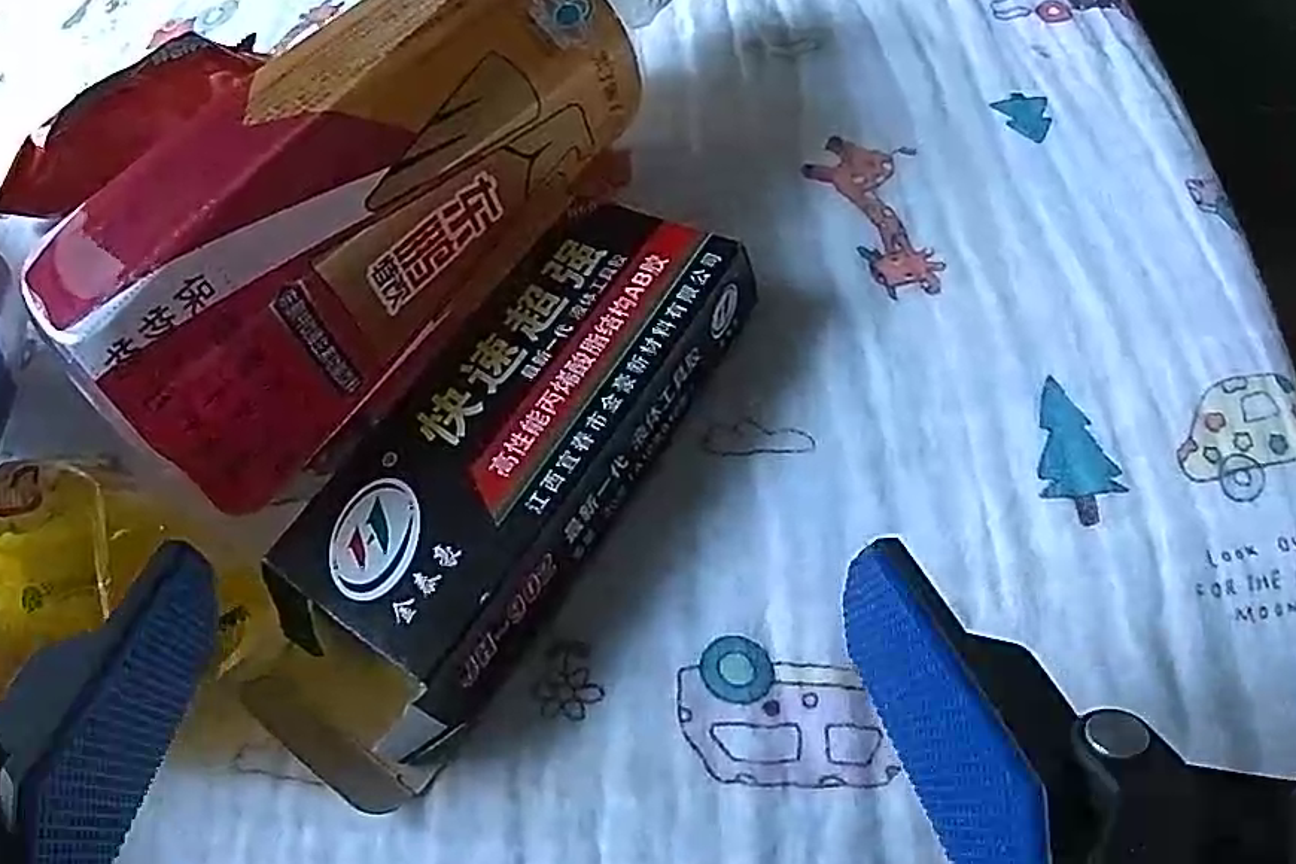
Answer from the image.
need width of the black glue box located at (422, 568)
Looks like 4.7 cm.
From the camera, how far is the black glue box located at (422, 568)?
About 15.8 cm.
